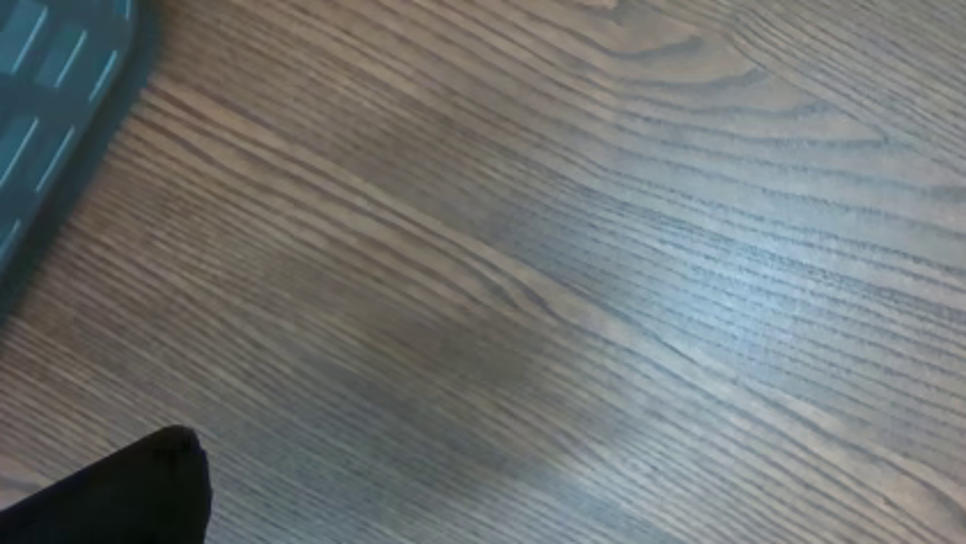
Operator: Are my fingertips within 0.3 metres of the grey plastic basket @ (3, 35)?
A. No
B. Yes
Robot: B
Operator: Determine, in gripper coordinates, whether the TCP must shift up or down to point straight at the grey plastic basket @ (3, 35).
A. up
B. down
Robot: A
